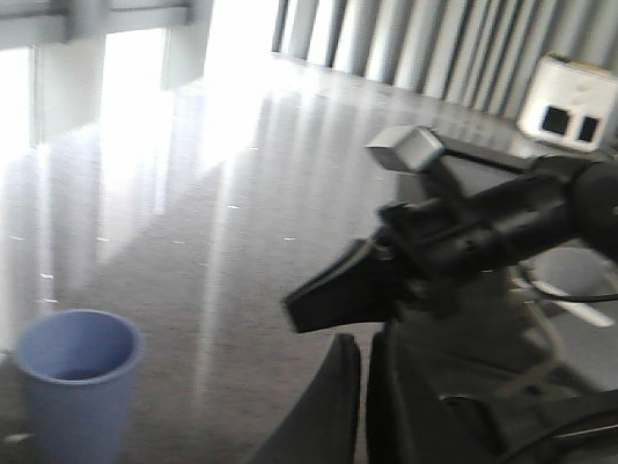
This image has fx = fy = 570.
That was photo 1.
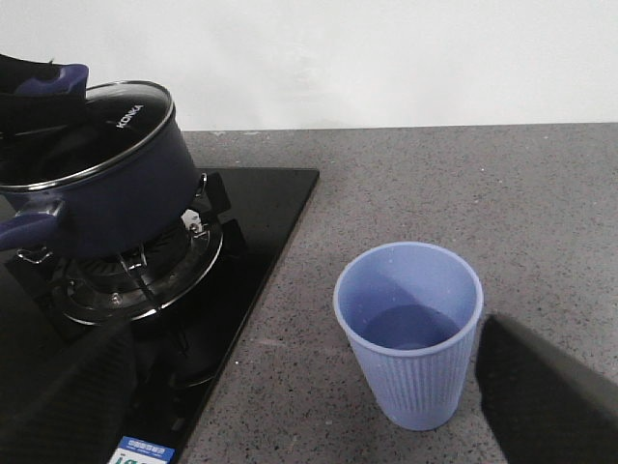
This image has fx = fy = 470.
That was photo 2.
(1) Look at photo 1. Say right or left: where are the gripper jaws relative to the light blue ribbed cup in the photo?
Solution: right
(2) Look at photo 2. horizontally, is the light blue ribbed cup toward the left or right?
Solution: right
